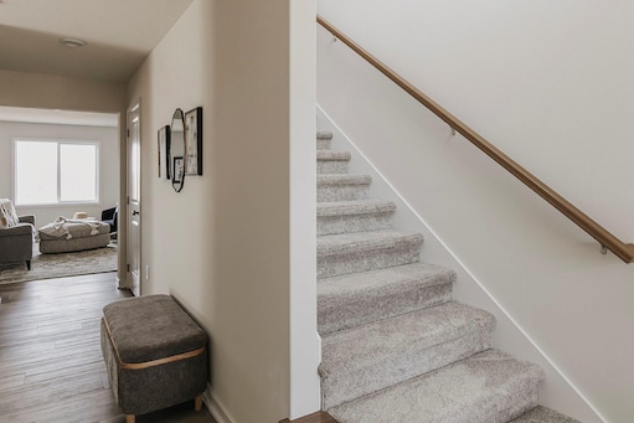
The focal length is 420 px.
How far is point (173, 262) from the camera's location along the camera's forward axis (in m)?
3.19

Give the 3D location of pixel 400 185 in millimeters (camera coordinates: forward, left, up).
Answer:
(2804, -561, 178)

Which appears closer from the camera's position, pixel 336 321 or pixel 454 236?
pixel 336 321

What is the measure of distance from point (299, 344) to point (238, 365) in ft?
2.00

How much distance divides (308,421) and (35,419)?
1745mm

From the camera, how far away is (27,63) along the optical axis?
13.5 feet

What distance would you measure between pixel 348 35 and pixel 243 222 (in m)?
2.02

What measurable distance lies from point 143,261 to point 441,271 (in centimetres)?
301

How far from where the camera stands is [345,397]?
1.78 m

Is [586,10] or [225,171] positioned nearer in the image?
[586,10]

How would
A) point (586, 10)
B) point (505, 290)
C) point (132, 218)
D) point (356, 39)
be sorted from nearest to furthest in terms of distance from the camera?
1. point (586, 10)
2. point (505, 290)
3. point (356, 39)
4. point (132, 218)

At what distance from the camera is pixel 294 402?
1666mm

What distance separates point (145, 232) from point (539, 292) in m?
3.38

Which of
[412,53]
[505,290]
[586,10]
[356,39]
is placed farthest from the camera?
[356,39]

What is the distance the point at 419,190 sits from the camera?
265 cm

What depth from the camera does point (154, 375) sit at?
2.29m

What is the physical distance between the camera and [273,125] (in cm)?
175

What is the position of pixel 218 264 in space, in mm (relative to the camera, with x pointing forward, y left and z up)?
(2347, 542, -293)

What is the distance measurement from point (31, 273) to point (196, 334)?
4.82m

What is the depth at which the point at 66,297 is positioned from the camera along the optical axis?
4.85 metres

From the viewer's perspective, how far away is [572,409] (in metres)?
1.87

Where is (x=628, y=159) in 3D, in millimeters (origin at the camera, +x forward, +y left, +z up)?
(1639, -1242, 209)

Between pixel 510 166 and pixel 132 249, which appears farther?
pixel 132 249
